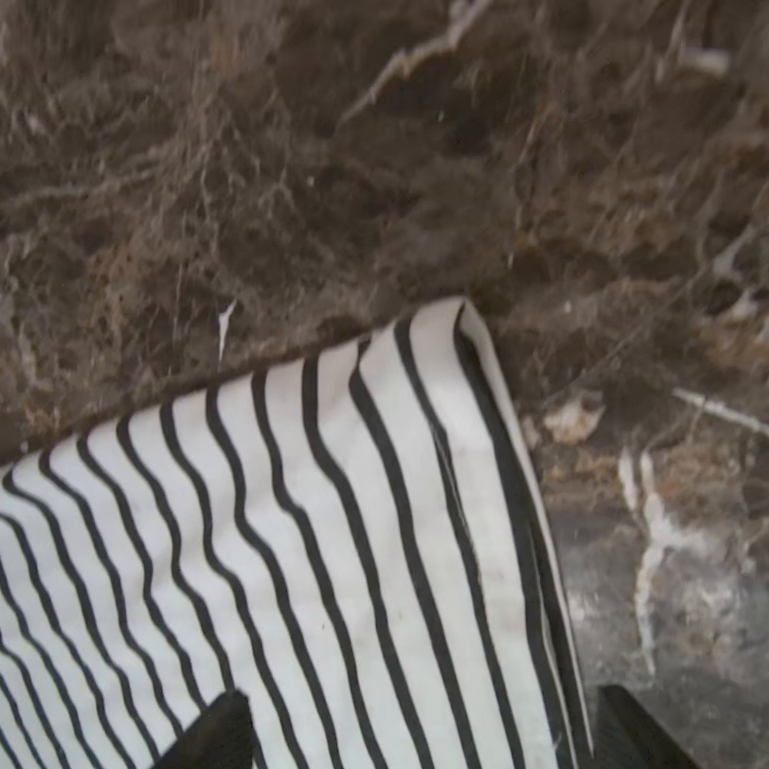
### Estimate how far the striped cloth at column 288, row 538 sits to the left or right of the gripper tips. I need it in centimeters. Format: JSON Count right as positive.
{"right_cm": -5}

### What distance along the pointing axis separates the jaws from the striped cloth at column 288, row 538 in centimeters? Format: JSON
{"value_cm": 8}

